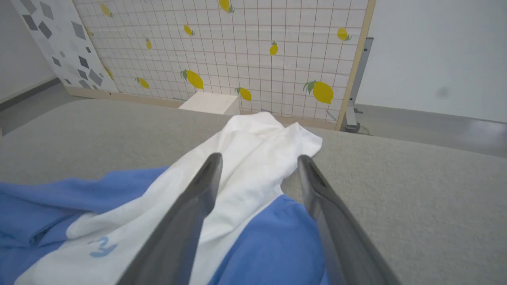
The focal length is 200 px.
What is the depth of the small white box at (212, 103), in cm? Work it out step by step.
Actual span ≈ 24.5 cm
Edge pixels: (187, 100), (238, 106)
Span in pixels = √((238 - 187)² + (106 - 100)²) = 51 px
Depth = focal length · actual span / span in pixels = 200 · 24.5 / 51 = 96.1 cm
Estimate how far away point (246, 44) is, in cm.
76.8
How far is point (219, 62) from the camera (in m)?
0.854
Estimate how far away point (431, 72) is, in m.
0.771
